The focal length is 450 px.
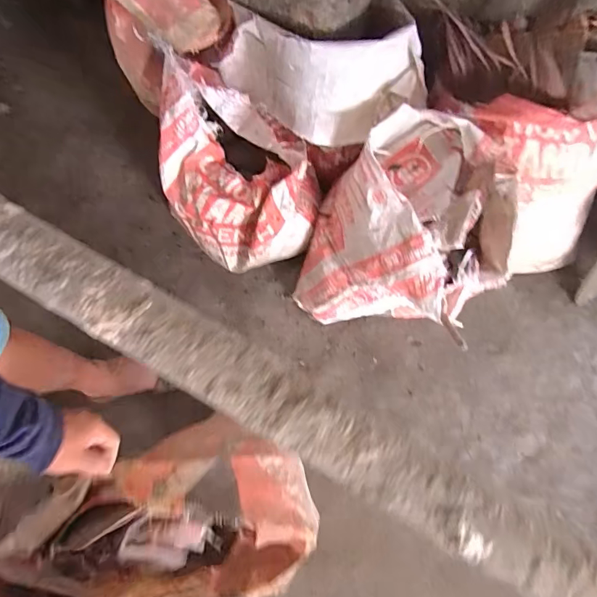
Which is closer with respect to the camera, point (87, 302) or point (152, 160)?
point (87, 302)

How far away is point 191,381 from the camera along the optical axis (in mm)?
289

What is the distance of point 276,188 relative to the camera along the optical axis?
72.1 centimetres

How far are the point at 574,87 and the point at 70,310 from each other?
788mm

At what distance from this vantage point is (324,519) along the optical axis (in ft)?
3.266

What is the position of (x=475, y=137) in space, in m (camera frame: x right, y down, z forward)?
(0.279, -0.256, 0.712)

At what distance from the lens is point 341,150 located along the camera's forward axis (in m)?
0.868

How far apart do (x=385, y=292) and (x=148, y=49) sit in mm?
569

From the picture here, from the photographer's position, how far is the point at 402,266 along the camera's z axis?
708 millimetres

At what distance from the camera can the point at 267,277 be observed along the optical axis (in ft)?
3.393

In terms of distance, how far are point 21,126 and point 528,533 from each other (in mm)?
1329

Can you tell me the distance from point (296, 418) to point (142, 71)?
757 mm

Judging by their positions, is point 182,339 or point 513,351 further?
point 513,351

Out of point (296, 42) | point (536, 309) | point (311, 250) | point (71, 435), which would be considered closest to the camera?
point (71, 435)

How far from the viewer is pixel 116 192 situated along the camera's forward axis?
3.551 ft

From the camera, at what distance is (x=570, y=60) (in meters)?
0.680

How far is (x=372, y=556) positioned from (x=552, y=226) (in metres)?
0.762

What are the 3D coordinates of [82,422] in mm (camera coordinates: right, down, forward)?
(-235, 134, 486)

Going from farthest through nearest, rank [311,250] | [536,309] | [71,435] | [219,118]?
[536,309] → [311,250] → [219,118] → [71,435]

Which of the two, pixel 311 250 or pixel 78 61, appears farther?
pixel 78 61

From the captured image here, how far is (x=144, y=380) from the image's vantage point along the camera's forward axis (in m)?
0.934

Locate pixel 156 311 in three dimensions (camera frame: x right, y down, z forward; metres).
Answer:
(-0.094, 0.008, 0.294)

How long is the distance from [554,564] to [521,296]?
2.807ft
